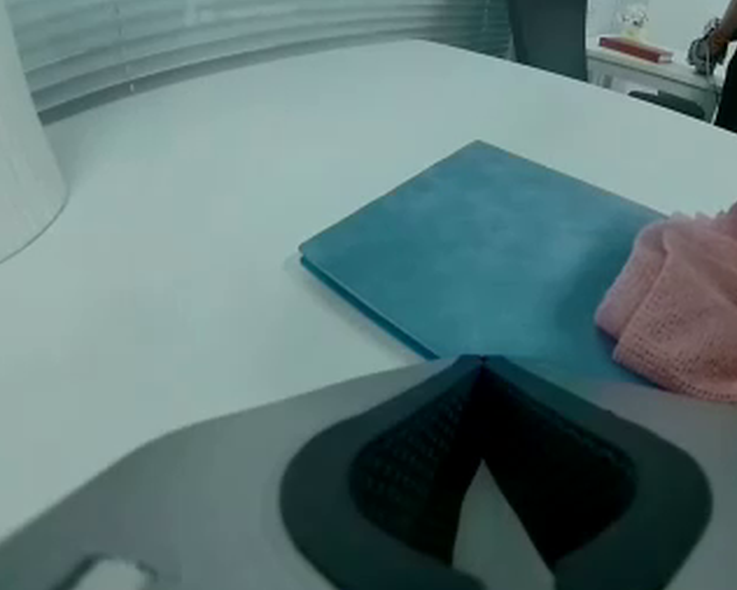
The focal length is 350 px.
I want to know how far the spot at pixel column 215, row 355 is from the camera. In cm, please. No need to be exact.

14 cm

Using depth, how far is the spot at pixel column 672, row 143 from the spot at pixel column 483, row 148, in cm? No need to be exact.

23 cm

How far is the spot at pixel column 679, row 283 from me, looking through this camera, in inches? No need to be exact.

4 in

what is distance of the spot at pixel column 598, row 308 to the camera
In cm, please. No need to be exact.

13 cm

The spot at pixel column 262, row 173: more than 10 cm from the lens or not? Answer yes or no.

Yes

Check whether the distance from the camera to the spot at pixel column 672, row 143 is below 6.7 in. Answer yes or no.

No

